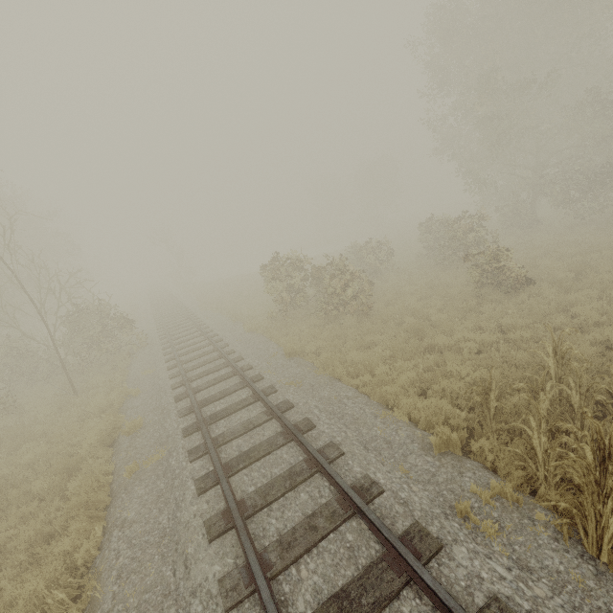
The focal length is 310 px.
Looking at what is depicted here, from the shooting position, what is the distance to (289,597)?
11.9ft

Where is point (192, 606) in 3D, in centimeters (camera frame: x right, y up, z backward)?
(-141, -374, -381)

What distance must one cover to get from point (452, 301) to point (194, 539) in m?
11.2

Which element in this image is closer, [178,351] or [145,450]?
[145,450]

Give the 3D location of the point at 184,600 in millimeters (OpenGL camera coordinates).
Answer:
(-1576, -3788, -3955)

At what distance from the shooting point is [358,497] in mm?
4375

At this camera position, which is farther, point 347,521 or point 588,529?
point 347,521

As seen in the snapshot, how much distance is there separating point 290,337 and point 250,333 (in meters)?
3.00

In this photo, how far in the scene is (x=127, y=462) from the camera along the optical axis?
718 centimetres

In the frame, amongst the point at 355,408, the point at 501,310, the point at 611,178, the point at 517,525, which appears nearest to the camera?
the point at 517,525

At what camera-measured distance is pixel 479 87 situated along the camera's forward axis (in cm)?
1886

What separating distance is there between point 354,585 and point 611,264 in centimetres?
1429

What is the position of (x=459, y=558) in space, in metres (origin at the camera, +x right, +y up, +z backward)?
(1.78, -2.94, -3.58)

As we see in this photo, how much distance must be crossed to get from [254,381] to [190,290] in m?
28.6

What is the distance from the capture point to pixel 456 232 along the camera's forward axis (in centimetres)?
1602

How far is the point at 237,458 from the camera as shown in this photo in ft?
19.8

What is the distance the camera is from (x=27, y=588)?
15.6ft

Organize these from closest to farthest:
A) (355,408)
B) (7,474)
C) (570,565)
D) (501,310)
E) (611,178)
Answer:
(570,565) < (355,408) < (7,474) < (501,310) < (611,178)

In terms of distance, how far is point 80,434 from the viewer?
31.2 ft

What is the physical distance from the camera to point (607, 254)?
1281 centimetres

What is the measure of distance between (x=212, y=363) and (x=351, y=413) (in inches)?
251

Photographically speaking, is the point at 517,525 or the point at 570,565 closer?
the point at 570,565
